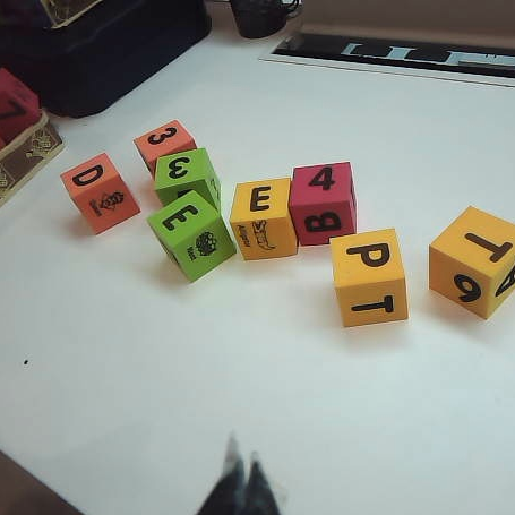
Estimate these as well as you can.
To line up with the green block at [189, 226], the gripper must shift left.
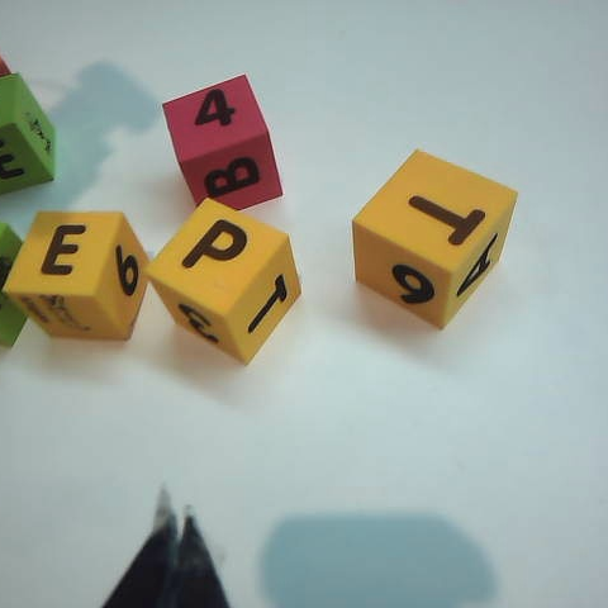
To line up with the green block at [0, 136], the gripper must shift left.
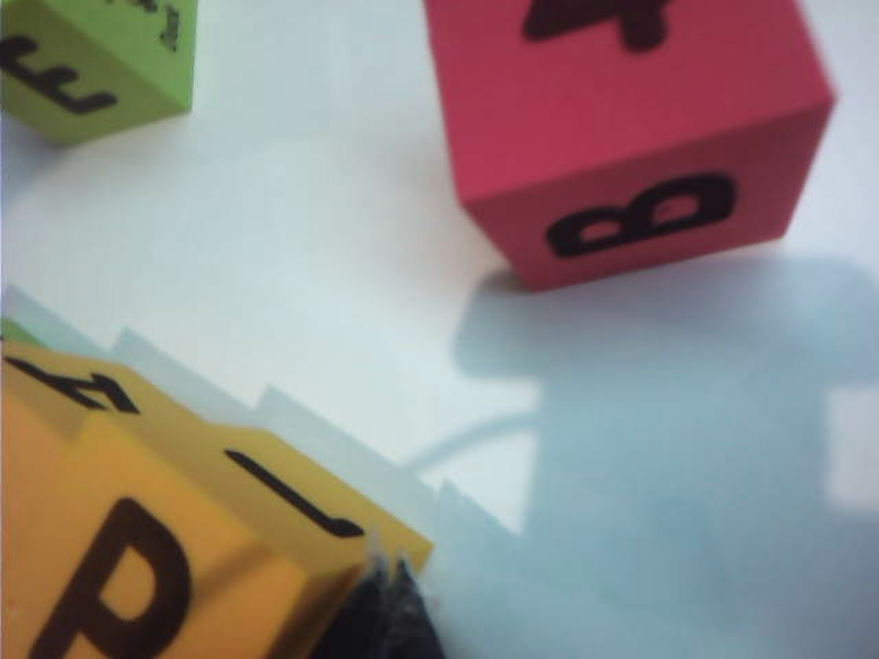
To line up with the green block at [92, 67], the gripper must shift left.
